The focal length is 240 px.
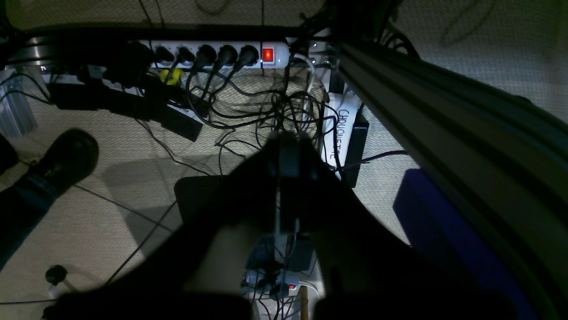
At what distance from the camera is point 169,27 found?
0.536 metres

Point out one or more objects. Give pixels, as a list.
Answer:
- power strip (217, 55)

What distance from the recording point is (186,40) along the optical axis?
528 millimetres

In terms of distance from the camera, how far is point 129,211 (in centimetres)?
77.7
